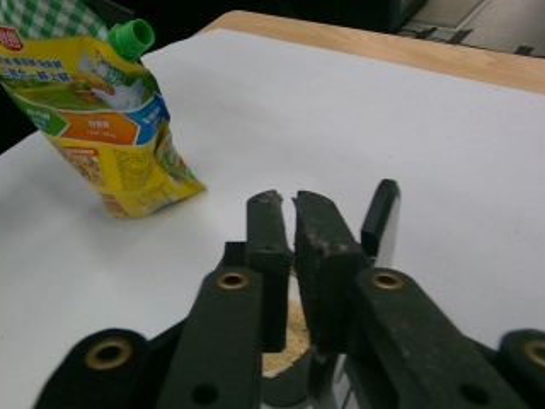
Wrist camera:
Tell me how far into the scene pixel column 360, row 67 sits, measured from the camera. About 0.434 meters.
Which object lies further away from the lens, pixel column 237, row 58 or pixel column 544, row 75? Pixel column 237, row 58.
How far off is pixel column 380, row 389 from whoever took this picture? About 0.065 meters.
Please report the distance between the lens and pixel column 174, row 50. About 0.578 meters.
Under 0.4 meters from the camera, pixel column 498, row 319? Yes.
